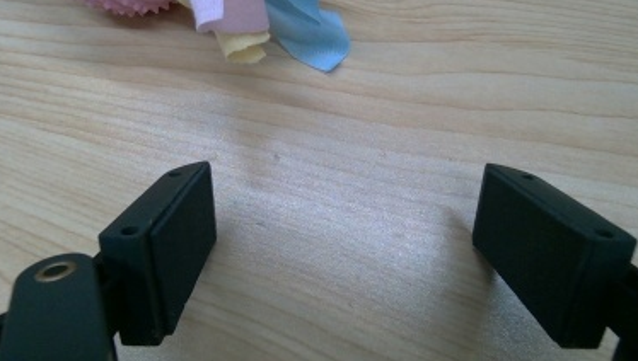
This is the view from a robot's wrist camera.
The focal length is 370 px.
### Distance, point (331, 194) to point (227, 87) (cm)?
~5.4 cm

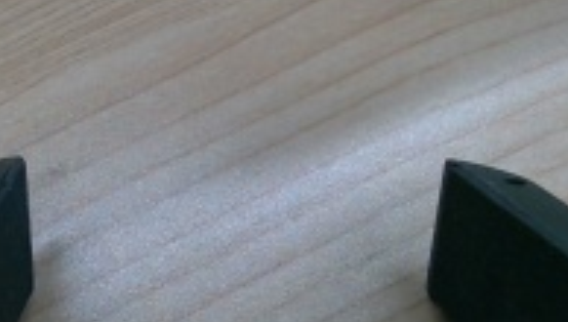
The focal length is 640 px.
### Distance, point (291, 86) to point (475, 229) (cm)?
~5.3 cm

